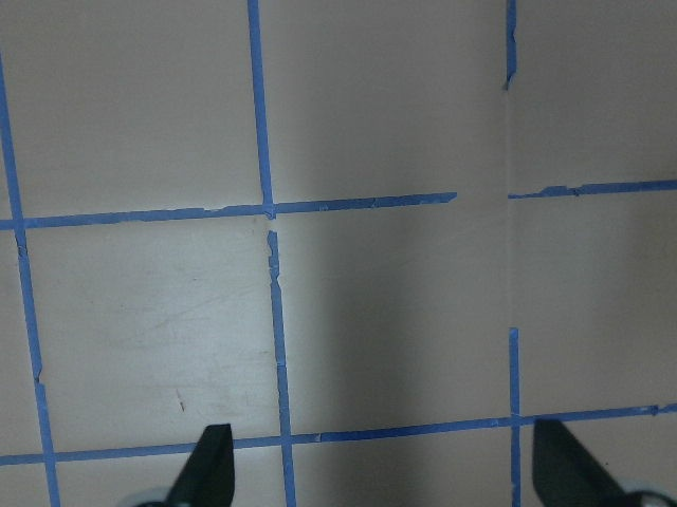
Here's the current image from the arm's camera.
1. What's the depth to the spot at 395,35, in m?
The estimated depth of the spot at 395,35 from the camera is 0.467 meters.
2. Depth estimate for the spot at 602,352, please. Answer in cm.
The spot at 602,352 has a depth from the camera of 51.6 centimeters.
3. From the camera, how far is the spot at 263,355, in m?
The distance from the camera to the spot at 263,355 is 0.497 meters.
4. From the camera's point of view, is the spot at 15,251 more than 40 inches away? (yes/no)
no
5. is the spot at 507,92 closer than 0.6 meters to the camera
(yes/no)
yes
